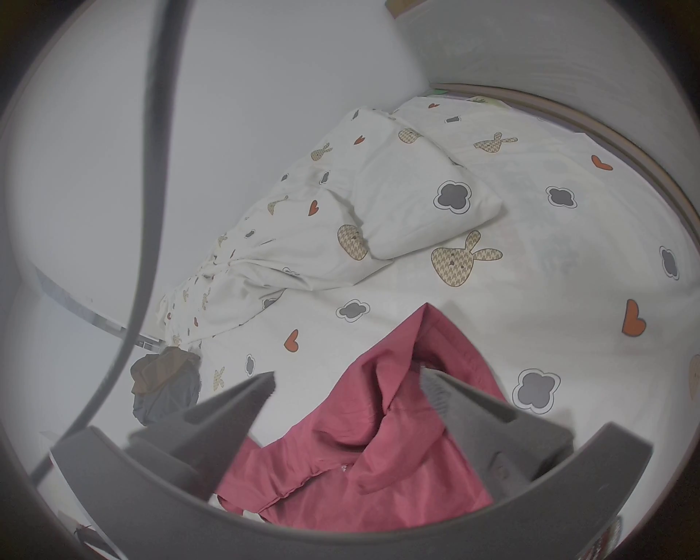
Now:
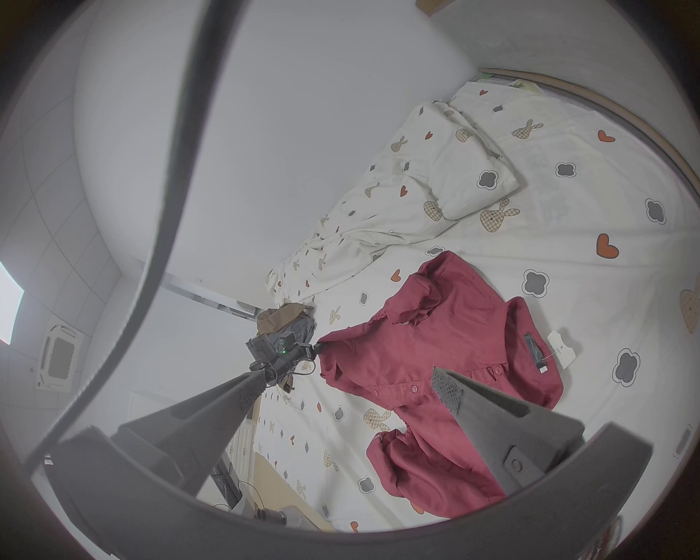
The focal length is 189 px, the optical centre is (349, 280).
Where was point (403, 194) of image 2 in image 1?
[312, 212]
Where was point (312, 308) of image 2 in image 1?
[198, 359]
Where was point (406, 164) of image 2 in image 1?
[325, 175]
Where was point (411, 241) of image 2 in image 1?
[317, 287]
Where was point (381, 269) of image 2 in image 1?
[273, 324]
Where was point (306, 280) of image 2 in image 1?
[195, 318]
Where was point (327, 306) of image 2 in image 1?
[212, 362]
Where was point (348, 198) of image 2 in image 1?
[250, 214]
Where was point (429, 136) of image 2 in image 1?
[360, 140]
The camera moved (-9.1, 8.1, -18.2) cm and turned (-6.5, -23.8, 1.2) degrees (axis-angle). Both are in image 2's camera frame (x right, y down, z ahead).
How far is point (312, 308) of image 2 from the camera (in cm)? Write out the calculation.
Match in image 1: (198, 359)
Lens distortion: too large to triangulate
Depth by eye ≈ 94.4 cm
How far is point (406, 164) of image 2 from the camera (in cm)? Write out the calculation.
Match in image 1: (325, 175)
Lens distortion: too large to triangulate
Depth by eye ≈ 62.3 cm
